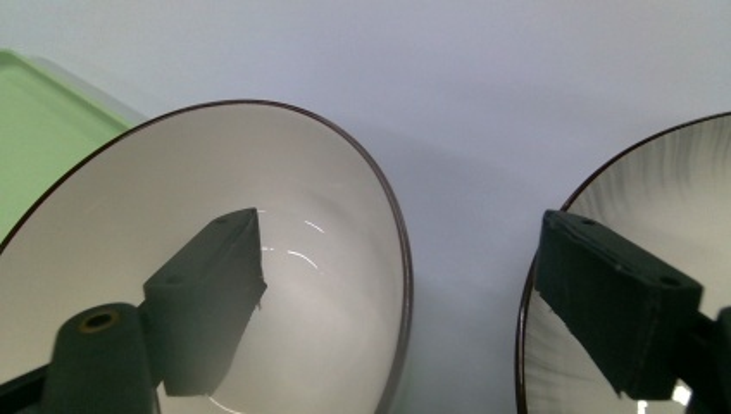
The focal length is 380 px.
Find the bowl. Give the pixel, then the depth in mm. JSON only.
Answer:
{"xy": [135, 214], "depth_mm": 121}

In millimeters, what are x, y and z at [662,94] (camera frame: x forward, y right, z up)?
(158, 127, 48)

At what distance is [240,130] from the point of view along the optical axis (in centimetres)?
11.4

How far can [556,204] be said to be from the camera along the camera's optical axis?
14.4cm

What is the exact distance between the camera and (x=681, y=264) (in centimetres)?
12.2

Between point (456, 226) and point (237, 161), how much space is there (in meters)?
0.085

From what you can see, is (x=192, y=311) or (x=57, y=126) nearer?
(x=192, y=311)

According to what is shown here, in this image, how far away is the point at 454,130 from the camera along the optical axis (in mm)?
170

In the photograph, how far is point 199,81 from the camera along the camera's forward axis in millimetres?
223

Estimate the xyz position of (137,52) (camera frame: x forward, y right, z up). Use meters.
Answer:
(0.251, -0.154, 0.105)

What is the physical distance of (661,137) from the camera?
0.119m

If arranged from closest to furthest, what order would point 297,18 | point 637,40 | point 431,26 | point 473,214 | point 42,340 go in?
point 42,340 → point 473,214 → point 637,40 → point 431,26 → point 297,18

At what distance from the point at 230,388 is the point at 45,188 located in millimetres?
161

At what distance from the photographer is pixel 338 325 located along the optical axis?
136mm

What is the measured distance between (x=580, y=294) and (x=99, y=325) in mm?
90

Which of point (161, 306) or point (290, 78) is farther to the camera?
point (290, 78)

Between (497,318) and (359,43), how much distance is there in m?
0.161

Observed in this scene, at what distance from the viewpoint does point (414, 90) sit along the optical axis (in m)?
0.186
